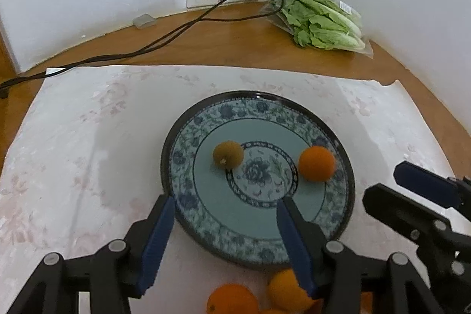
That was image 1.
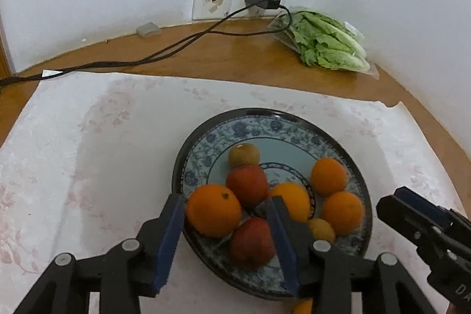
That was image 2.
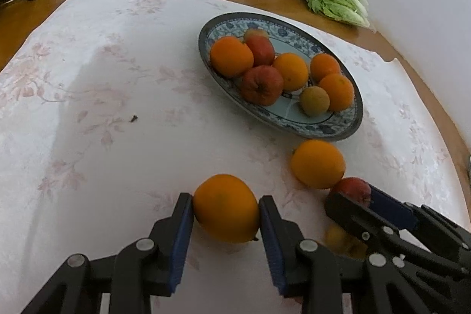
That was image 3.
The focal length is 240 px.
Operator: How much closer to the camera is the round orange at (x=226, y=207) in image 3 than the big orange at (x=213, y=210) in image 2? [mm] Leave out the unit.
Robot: 30
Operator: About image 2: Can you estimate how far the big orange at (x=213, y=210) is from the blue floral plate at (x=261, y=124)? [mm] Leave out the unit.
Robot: 117
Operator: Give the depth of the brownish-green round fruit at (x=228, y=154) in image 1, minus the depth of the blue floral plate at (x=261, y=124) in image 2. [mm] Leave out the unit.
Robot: -40
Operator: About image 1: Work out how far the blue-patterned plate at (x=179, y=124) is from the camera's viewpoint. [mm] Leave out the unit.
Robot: 208
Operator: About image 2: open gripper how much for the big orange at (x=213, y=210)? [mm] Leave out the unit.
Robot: 36
